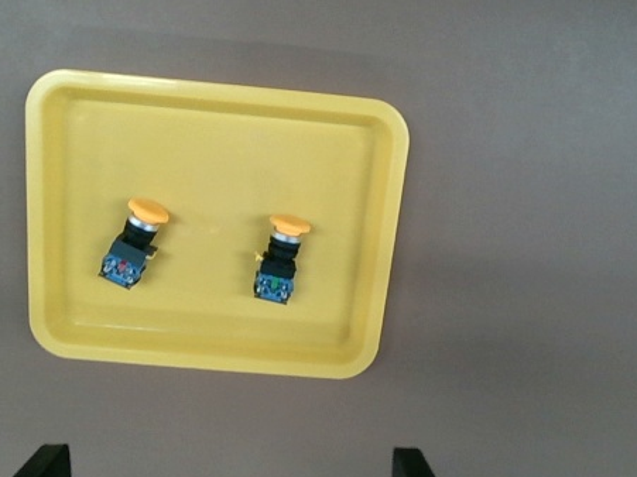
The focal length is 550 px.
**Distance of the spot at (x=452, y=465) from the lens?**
Around 59.2 cm

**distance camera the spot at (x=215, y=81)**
Around 48.9 cm

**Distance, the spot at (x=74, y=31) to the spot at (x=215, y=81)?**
Around 13.0 cm

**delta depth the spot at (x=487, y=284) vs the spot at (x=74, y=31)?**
Around 8.5 cm

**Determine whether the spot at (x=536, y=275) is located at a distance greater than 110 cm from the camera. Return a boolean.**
False

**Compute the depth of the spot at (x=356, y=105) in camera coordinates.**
Around 48.6 cm

